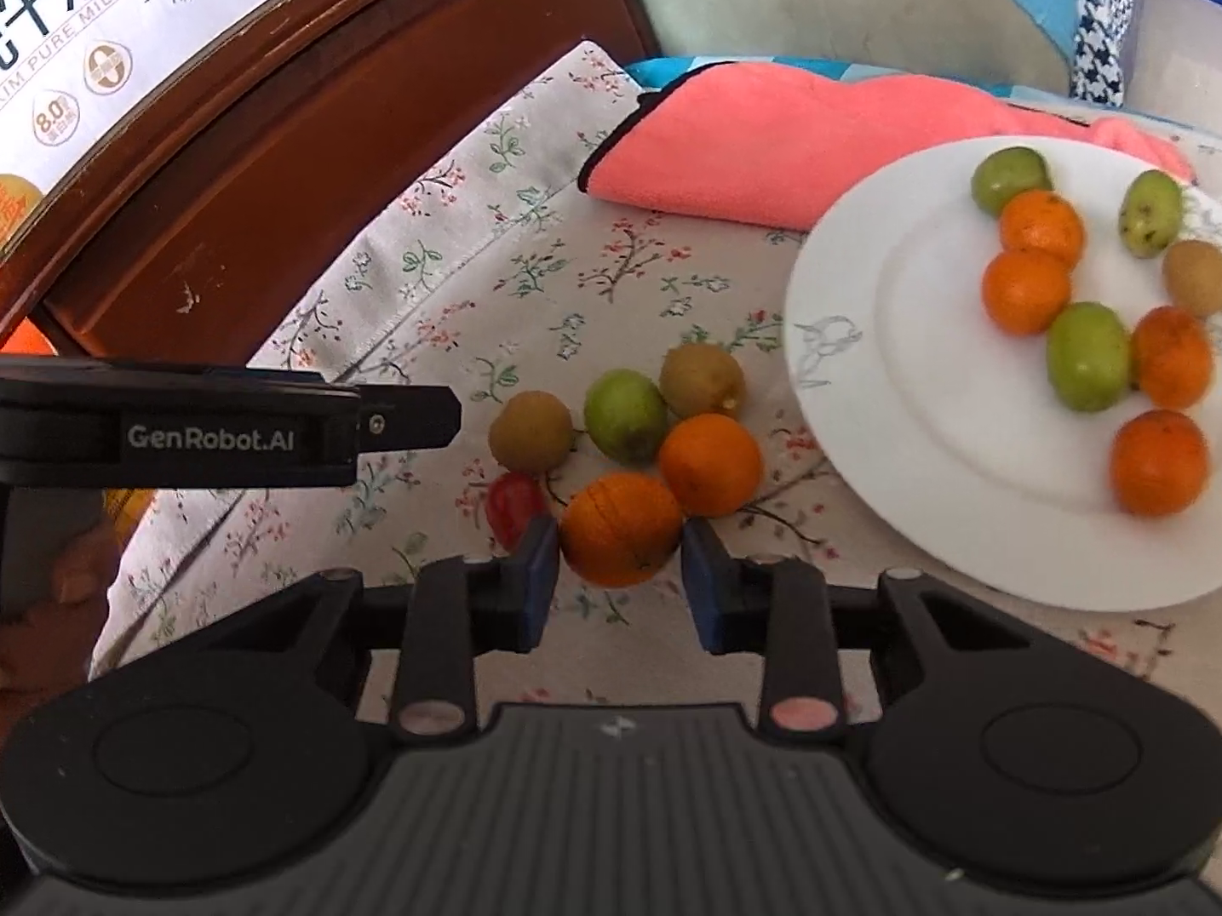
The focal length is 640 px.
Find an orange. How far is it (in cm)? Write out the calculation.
Position in the image: (708, 456)
Edge pixels: (683, 420), (741, 506)
Size in the image = sqrt((741 - 683)^2 + (506 - 420)^2) = 104 px
Actual size ≈ 3.1 cm
Depth = focal length * actual size / size in the image = 640 * 3.1 / 104 = 19.1 cm
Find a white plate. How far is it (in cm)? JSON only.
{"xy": [939, 418], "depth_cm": 17.6}
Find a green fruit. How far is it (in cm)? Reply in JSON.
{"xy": [1086, 341], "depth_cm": 14.6}
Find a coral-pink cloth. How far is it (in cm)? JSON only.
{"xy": [769, 145], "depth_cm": 26.9}
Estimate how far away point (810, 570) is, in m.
0.091
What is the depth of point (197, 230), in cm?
28.1
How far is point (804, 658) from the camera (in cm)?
6.8
